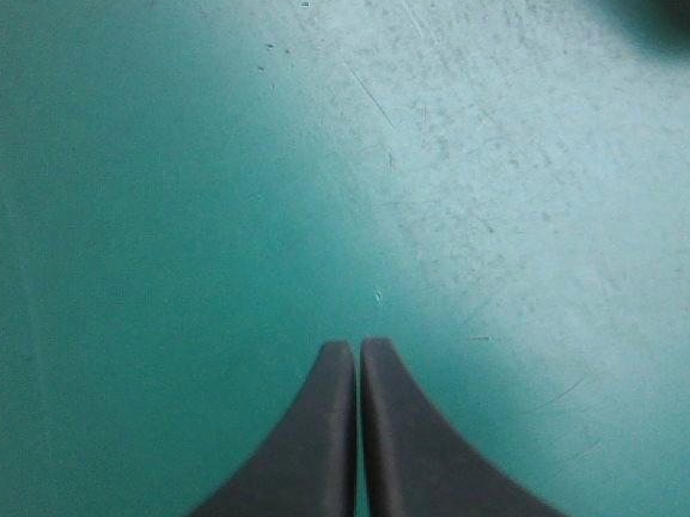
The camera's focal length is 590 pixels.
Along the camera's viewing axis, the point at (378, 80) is 306 mm out.
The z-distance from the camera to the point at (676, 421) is 260 mm.
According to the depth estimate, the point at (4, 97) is 352 mm from the camera.
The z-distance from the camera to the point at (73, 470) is 315 mm.
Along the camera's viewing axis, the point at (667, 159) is 272 mm out.
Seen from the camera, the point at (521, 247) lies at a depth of 281 mm.
